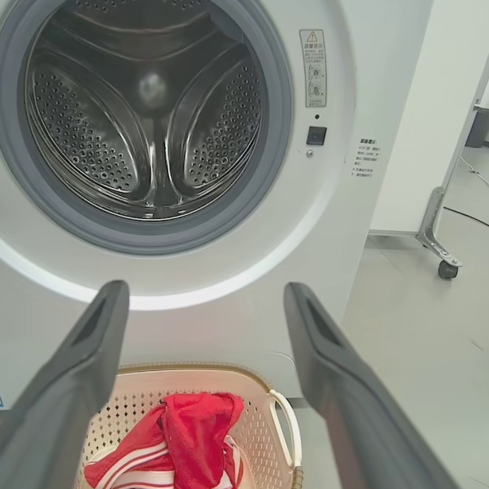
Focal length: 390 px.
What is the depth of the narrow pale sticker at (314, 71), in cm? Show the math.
True size ≈ 7.7 cm
Edge pixels: (311, 29), (317, 106)
Size in pixels = √((317 − 311)² + (106 − 29)²) = 77 px
Depth = focal length × true size / size in pixels = 390 × 7.7 / 77 = 39.0 cm
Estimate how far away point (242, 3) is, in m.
0.371
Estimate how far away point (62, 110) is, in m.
0.728
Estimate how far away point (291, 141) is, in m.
0.449
